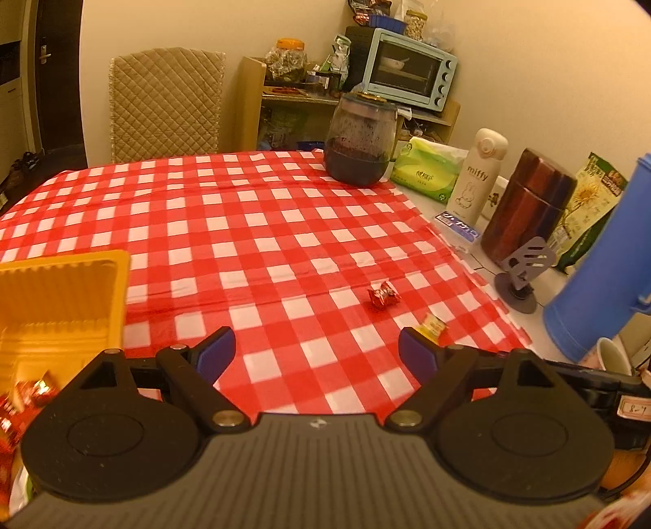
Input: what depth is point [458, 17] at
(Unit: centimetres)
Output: The camera is 96.7 cm from point [458, 17].
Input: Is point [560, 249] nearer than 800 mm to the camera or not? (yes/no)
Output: yes
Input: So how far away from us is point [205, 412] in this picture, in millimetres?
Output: Roughly 61 mm from the viewpoint.
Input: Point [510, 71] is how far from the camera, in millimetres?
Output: It's roughly 840 mm from the lens.
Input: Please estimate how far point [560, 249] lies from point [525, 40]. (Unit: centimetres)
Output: ~89.5 cm
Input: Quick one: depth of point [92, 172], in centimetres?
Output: 45.1 cm, roughly.
